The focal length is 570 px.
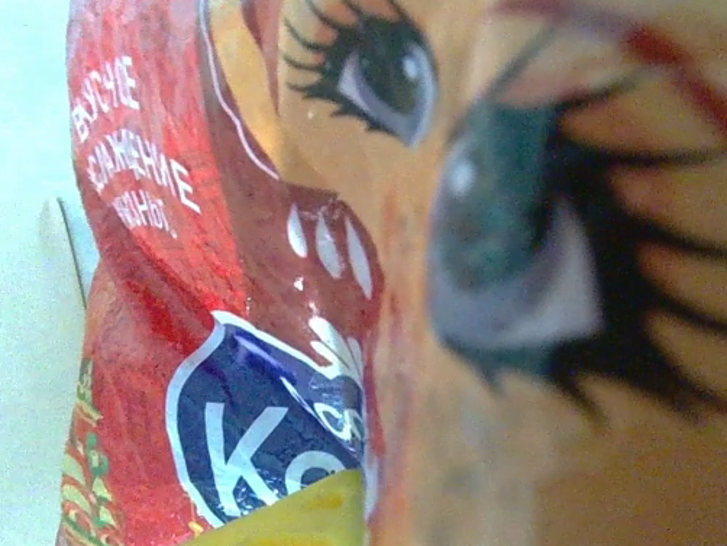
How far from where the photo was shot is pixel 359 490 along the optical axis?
7.3 cm

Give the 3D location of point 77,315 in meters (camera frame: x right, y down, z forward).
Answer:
(-0.120, 0.018, 0.237)

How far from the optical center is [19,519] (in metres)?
0.199

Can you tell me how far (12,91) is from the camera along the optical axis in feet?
0.800

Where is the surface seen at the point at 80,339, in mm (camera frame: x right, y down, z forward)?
(-118, 28, 236)

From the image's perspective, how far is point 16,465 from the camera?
202mm

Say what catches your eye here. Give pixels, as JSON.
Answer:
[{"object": "packet", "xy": [183, 229]}]

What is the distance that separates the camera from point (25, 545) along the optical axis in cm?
19.9

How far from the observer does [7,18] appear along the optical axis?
0.771ft

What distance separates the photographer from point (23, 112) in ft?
0.793

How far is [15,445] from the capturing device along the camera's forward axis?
20.3cm

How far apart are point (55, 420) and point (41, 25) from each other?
0.507 feet
